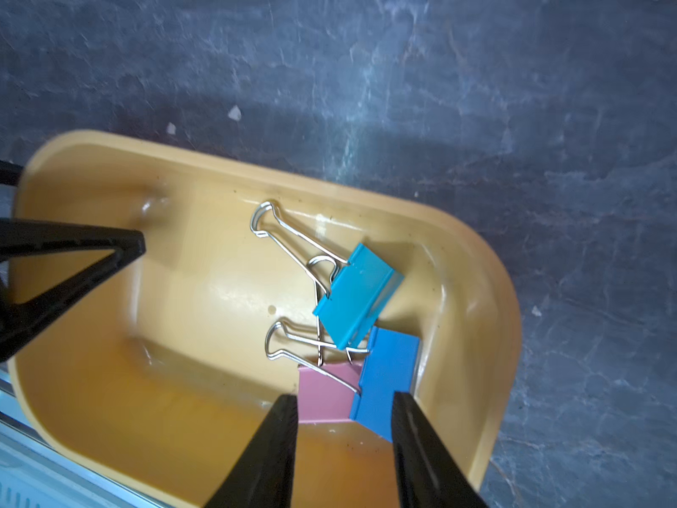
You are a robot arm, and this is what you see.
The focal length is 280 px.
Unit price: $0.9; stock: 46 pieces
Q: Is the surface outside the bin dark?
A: Yes, it's a dark grey surface.
Q: At what distance from the camera does the teal binder clip at x=358, y=294 appear in inches? No need to be exact. Use a full sentence.
A: The teal binder clip at x=358, y=294 sits 7 in from the camera.
Q: Are the camera and the spot at pixel x=126, y=244 more than 14 in apart?
A: no
Q: Can you see whether the spot at pixel x=597, y=35 or the spot at pixel x=11, y=405 is farther from the camera? Use a full sentence.
A: When the spot at pixel x=597, y=35 and the spot at pixel x=11, y=405 are compared by camera distance, the farther is the spot at pixel x=11, y=405.
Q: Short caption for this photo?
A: Binder clips in a yellow bin
Q: Which object, the spot at pixel x=179, y=113 or the spot at pixel x=444, y=402, has more distance to the camera? Use a full sentence.
A: From the camera's viewpoint, the farther of the spot at pixel x=179, y=113 and the spot at pixel x=444, y=402 is the spot at pixel x=179, y=113.
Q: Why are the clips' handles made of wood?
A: They're silver metal wire, not wood.
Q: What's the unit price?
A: $0.9
